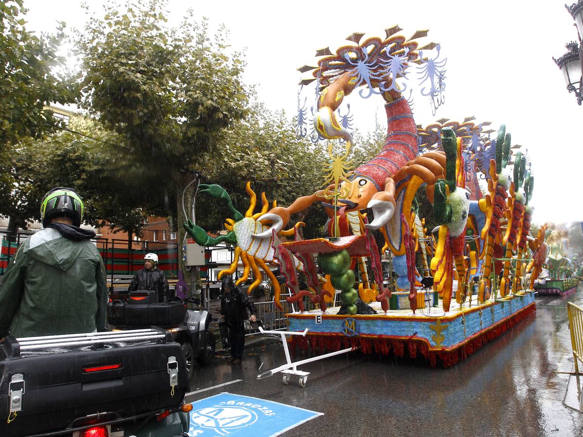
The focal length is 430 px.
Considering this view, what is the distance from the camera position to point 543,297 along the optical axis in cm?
2462

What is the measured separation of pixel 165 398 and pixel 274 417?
271 cm

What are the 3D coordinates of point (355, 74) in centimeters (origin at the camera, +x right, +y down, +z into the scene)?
(139, -311, 930)

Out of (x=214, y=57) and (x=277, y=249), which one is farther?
(x=214, y=57)

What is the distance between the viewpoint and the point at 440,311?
830cm

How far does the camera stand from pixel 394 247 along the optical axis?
9231mm

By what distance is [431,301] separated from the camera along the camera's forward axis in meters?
11.5

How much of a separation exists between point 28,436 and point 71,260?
1.18 m

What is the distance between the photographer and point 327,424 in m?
4.96

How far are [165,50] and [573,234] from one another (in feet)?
105

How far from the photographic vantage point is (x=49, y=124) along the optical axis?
10103mm

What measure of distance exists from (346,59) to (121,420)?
8.34m

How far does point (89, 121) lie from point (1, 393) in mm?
20063

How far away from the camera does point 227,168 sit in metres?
14.5

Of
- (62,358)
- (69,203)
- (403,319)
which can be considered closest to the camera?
(62,358)

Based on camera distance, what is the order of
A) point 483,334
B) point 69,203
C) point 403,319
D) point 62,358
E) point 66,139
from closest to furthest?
point 62,358, point 69,203, point 403,319, point 483,334, point 66,139

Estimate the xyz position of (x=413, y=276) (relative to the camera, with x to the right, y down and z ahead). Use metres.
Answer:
(2.28, 1.08, 8.05)

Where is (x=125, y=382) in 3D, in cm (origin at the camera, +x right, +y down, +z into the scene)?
(-104, 103, 272)

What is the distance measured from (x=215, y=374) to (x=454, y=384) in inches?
158

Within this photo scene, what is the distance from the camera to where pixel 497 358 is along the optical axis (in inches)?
327

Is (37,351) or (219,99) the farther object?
(219,99)

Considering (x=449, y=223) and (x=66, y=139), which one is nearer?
(x=449, y=223)

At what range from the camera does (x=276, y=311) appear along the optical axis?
1222cm
